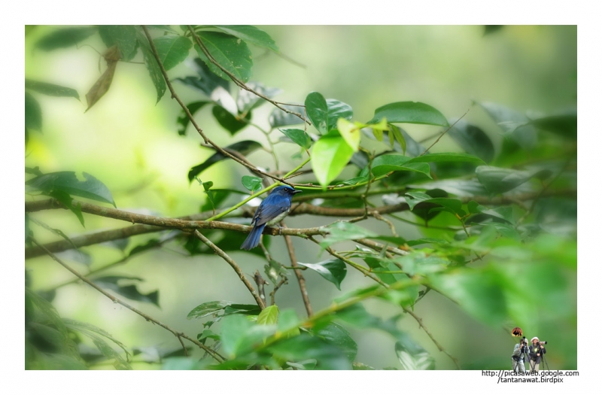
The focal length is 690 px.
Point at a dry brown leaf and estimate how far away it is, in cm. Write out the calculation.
Pixel: (104, 77)
Opposite edges: (86, 110), (117, 46)
Span in pixels = √((117 - 86)² + (110 - 46)²) = 71 px
True span ≈ 12.6 cm
Depth = focal length · true span / span in pixels = 690 · 12.6 / 71 = 122.5 cm
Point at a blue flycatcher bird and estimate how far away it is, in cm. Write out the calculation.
Pixel: (269, 214)
Opposite edges: (242, 249), (290, 186)
Span in pixels = √((290 - 242)² + (249 - 186)²) = 79 px
True span ≈ 16.3 cm
Depth = focal length · true span / span in pixels = 690 · 16.3 / 79 = 142.4 cm
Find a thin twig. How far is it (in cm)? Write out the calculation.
Pixel: (129, 307)
Opposite edges: (31, 239), (222, 361)
Span in pixels = √((222 - 31)² + (361 - 239)²) = 227 px
True span ≈ 34.5 cm
Depth = focal length · true span / span in pixels = 690 · 34.5 / 227 = 104.9 cm
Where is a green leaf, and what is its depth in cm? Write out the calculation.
Pixel: (72, 186)
Opposite edges: (25, 181), (110, 192)
Span in pixels = √((110 - 25)² + (192 - 181)²) = 86 px
True span ≈ 13.6 cm
Depth = focal length · true span / span in pixels = 690 · 13.6 / 86 = 109.1 cm
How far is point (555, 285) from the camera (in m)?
0.671
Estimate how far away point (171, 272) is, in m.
1.628
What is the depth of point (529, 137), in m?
1.347
